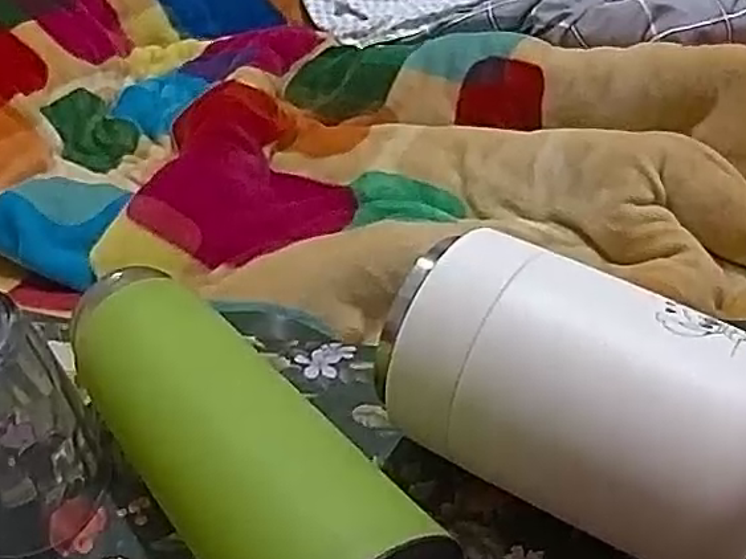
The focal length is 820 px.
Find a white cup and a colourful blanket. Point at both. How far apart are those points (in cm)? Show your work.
White cup: pixel (598, 400), depth ≈ 23.7 cm
Colourful blanket: pixel (386, 134), depth ≈ 69.0 cm
Gap in the image plane ≈ 20.5 cm
Depth gap = 69.0 − 23.7 = 45.3 cm
Distance = √(gap in the image plane² + depth gap²) = √(20.5² + 45.3²) = 49.7 cm
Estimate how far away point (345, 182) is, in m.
0.657
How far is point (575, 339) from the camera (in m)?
0.245
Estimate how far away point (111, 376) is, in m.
0.288
